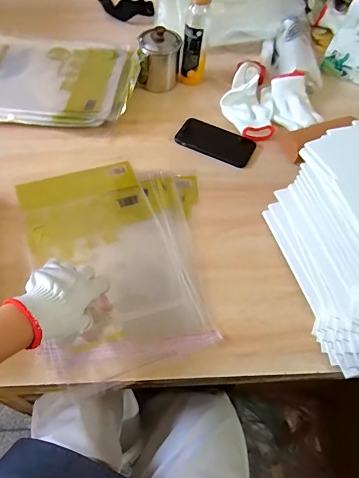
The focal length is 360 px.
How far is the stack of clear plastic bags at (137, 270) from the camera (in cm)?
59.0
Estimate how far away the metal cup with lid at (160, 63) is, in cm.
77.8
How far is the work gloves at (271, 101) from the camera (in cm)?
76.1
